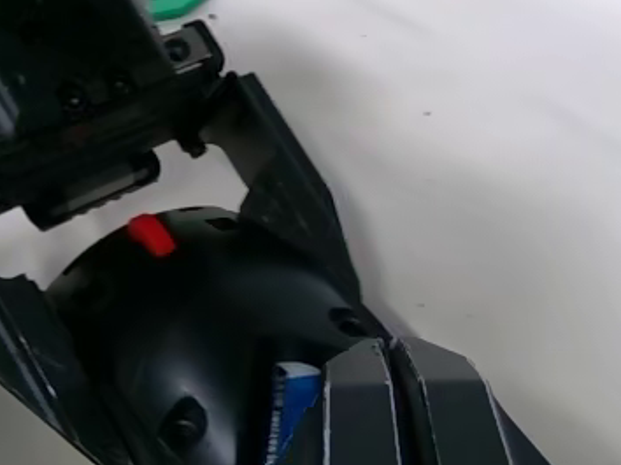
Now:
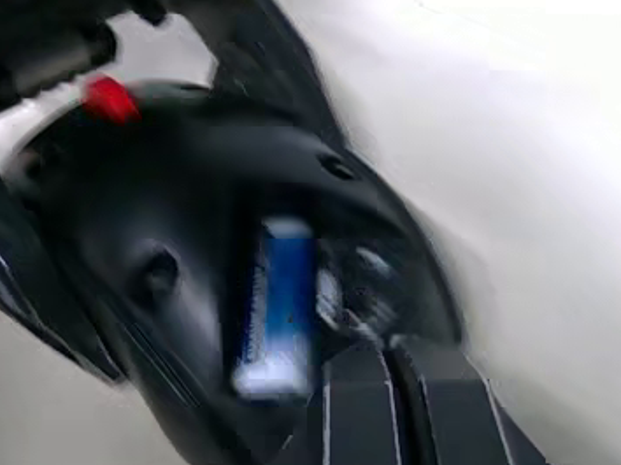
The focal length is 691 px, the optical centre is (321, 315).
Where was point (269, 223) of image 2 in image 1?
[286, 367]
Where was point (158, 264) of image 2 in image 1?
[188, 408]
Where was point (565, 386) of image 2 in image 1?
out of view
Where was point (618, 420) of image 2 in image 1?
out of view
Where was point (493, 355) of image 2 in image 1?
out of view
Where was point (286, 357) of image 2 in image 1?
out of view
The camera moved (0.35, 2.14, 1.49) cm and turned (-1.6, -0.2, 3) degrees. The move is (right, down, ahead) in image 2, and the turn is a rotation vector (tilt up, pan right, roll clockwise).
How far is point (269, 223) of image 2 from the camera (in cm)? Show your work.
Same point in image 1: (286, 367)
Lens distortion: small
Without the rotation = (286, 367) rotated by (1.6, 0.2, -3) degrees = (291, 349)
Parallax in y = 349 - 223 = 126 px
Pixels from centre = 349 - 315 = 34 px
Depth = (focal length * move down - pixels from centre * move ahead) / parallax = (691 * 2.14 - 34 * 1.49) / 126 = (1478.74 - 50.66) / 126 = 1428.08 / 126 = 11.3 cm
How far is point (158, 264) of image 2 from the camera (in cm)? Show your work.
Same point in image 1: (188, 408)
Lens distortion: small
Without the rotation = (188, 408) rotated by (1.6, 0.2, -3) degrees = (195, 395)
Parallax in y = 395 - 264 = 131 px
Pixels from centre = 395 - 315 = 80 px
Depth = (focal length * move down - pixels from centre * move ahead) / parallax = (691 * 2.14 - 80 * 1.49) / 131 = (1478.74 - 119.2) / 131 = 1359.54 / 131 = 10.4 cm
